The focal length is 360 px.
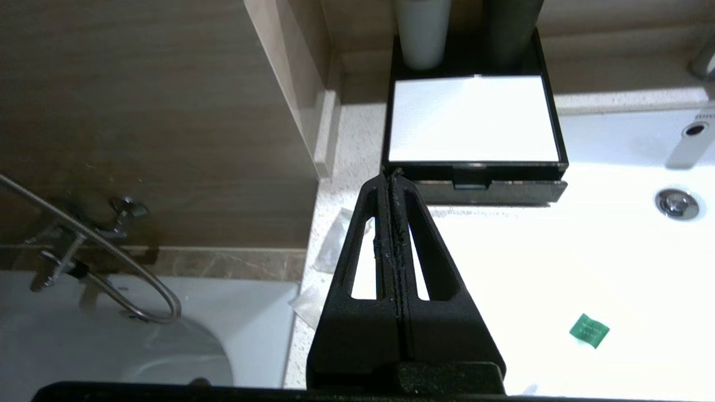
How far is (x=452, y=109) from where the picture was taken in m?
0.472

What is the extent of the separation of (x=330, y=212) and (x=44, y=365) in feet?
2.766

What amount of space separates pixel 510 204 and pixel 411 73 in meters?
0.228

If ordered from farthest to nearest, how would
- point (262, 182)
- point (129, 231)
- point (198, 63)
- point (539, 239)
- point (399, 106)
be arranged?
point (129, 231) → point (262, 182) → point (399, 106) → point (539, 239) → point (198, 63)

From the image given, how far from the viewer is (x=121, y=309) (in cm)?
78.6

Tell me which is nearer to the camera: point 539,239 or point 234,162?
point 539,239

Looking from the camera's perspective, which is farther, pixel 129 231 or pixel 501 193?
pixel 129 231

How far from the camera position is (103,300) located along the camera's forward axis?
2.564ft

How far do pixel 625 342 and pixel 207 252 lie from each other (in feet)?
2.440

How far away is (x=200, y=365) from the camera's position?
1030 millimetres

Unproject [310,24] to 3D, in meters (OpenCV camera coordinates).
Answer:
(-0.062, -0.243, 0.491)

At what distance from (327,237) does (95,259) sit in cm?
69.7

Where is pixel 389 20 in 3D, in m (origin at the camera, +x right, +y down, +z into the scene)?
(0.052, -0.284, 0.563)

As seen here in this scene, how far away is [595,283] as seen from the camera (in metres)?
0.395

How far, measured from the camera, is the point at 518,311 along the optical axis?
15.50 inches

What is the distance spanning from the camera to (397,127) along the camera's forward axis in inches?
18.69

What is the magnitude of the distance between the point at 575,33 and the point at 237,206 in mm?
597

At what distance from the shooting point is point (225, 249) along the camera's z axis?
2.612 feet

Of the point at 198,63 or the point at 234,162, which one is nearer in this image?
the point at 198,63

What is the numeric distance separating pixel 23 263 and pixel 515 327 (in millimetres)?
1047

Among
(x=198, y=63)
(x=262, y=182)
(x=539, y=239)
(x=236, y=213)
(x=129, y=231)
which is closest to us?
(x=198, y=63)

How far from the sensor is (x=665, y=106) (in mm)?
504

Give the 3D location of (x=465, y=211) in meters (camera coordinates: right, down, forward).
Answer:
(0.141, 0.010, 0.466)
